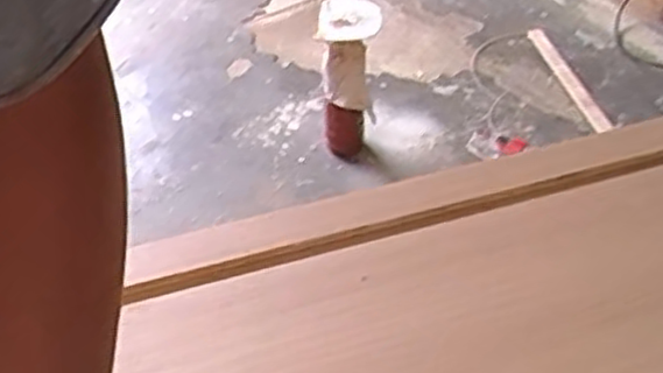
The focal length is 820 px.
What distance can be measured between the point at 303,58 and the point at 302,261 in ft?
4.686

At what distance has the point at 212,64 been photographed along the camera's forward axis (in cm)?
205.4

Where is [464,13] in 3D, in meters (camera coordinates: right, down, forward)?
(0.364, -0.474, 2.236)

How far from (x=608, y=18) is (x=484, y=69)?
0.466m

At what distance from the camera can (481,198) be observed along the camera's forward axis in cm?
68.2

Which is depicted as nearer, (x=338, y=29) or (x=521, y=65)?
(x=338, y=29)

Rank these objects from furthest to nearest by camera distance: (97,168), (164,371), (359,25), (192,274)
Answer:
(359,25)
(192,274)
(164,371)
(97,168)

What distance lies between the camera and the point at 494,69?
80.78 inches

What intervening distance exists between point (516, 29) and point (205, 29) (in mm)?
833

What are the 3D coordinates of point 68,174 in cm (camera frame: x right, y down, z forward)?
(-9.5, -0.4, 29.3)

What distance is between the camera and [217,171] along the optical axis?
5.898 feet

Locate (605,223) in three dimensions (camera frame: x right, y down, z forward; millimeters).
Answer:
(220, 30, 659)

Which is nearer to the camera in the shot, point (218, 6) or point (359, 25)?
point (359, 25)

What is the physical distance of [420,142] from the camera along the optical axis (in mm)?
1808

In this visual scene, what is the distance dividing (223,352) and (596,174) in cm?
35.4

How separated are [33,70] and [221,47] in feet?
6.150

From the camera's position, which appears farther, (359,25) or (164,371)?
(359,25)

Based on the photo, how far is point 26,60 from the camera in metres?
0.264

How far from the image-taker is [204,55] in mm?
2086

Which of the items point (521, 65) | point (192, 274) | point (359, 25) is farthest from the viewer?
point (521, 65)

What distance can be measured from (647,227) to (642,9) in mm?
1818

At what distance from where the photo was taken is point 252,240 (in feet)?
2.109

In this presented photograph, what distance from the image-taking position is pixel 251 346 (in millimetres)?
563
